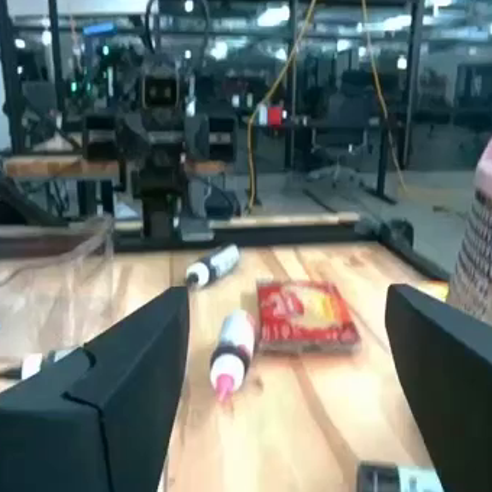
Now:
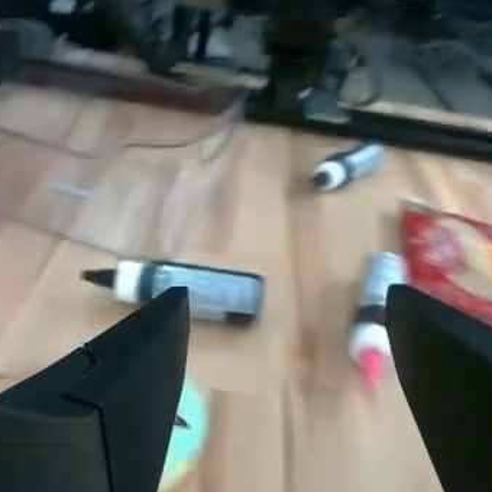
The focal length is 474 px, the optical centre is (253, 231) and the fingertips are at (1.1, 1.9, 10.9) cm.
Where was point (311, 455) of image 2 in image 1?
[182, 459]
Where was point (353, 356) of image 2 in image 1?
[212, 383]
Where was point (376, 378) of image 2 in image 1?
[230, 392]
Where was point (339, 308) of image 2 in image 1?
[206, 360]
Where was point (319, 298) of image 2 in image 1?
[190, 357]
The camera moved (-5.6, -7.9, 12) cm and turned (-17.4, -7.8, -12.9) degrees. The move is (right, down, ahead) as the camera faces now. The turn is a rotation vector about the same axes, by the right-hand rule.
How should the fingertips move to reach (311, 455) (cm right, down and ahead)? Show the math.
In image 1: (182, 459)
Lens distortion: small
With the camera's turn undone = (182, 459) rotated by (17.4, 7.8, 12.9) degrees = (221, 287)
Parallax in y = 287 - 455 = -168 px
Pixels from centre = 287 - 231 = 56 px
Depth = (focal length × move down - pixels from centre × move ahead) / parallax = (474 × (-7.9) - 56 × 12) / (-168) = (-3744.6 - 672) / (-168) = -4416.6 / (-168) = 26.3 cm
Right of the camera ≈ 3.3 cm
Down from the camera ≈ 12.5 cm
From the fingertips = (right, down, depth) - fingertips = (3.3, 12.5, 26.3) - (1.1, 1.9, 10.9) = (2.2, 10.6, 15.4) cm
Between the fingers? no
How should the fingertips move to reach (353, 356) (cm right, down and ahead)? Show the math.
In image 1: (212, 383)
Lens distortion: small
With the camera's turn undone = (212, 383) rotated by (17.4, 7.8, 12.9) degrees = (262, 230)
Parallax in y = 230 - 356 = -126 px
Pixels from centre = 230 - 231 = -1 px
Depth = (focal length × move down - pixels from centre × move ahead) / parallax = (474 × (-7.9) - (-1) × 12) / (-126) = (-3744.6 - (-12)) / (-126) = -3732.6 / (-126) = 29.6 cm
Right of the camera = (x - centre x) × depth / focal length = (353 - 253) × 29.6 / 474 = 6.2 cm
Down from the camera = (y - centre y) × depth / focal length = (356 - 231) × 29.6 / 474 = 7.8 cm
From the fingertips = (right, down, depth) - fingertips = (6.2, 7.8, 29.6) - (1.1, 1.9, 10.9) = (5.1, 5.9, 18.7) cm
Between the fingers? no
